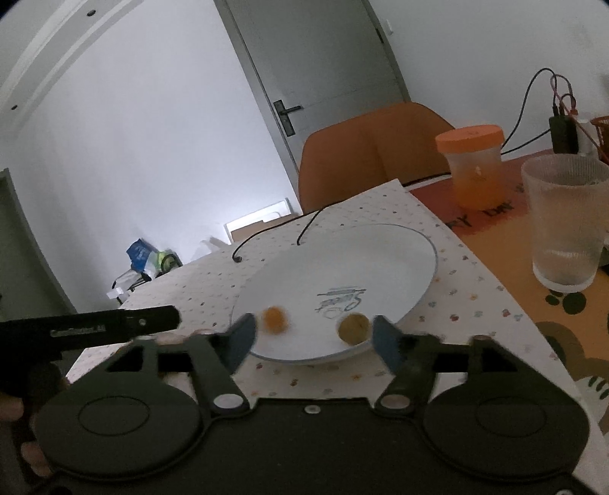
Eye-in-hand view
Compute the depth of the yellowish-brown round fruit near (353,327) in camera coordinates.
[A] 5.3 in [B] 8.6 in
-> [B]
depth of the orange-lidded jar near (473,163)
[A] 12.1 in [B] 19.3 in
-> [A]
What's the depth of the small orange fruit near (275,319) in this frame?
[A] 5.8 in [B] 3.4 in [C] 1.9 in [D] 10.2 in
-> [D]
